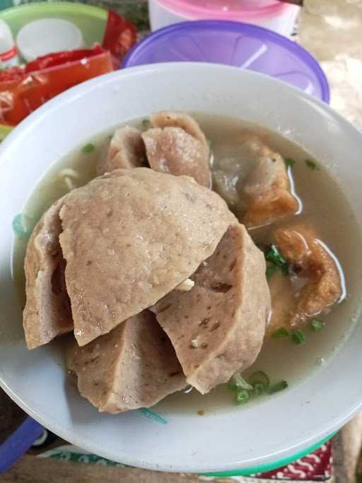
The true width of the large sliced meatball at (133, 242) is 0.088 m.
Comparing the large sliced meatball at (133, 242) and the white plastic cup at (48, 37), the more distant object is the white plastic cup.
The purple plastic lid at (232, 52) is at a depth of 0.595 m.
